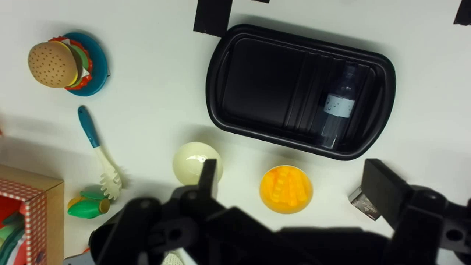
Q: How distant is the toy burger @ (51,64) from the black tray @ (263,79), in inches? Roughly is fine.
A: 12 inches.
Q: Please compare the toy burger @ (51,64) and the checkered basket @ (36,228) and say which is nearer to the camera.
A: The toy burger.
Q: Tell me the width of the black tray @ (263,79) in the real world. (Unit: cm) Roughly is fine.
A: 15 centimeters.
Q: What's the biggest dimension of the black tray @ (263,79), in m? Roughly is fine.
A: 0.26 meters.
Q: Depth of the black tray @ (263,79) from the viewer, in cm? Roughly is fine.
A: 41 centimeters.
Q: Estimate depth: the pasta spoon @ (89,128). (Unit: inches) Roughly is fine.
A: 18 inches.
